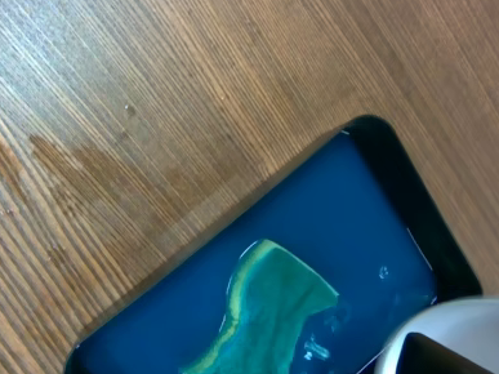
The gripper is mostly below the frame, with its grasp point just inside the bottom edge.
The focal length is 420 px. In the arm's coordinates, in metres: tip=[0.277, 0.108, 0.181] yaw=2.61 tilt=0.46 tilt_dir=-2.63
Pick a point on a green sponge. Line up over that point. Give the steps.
Green sponge: pixel (280, 293)
Going straight down, the gripper lands at: (119, 240)
Gap right in the image ≈ 0.105 m
Gap up in the image ≈ -0.035 m
Image right, in the arm's axes = (cos(yaw), sin(yaw)) = (cos(2.61), sin(2.61)) = (-0.862, 0.507)
Image up, in the arm's axes = (-sin(yaw), cos(yaw)) = (-0.507, -0.862)
Move = gap right · image right + gap up · image up = 0.105 · (-0.862, 0.507) + (-0.035) · (-0.507, -0.862) = (-0.073, 0.083) m
New position = tip + move = (0.277, 0.108) + (-0.073, 0.083) = (0.204, 0.191) m
Length of the move = √((-0.073)² + 0.083²) = 0.111 m
Already lined up (within 0.02 m)? 0.111 ≥ 0.02, so no
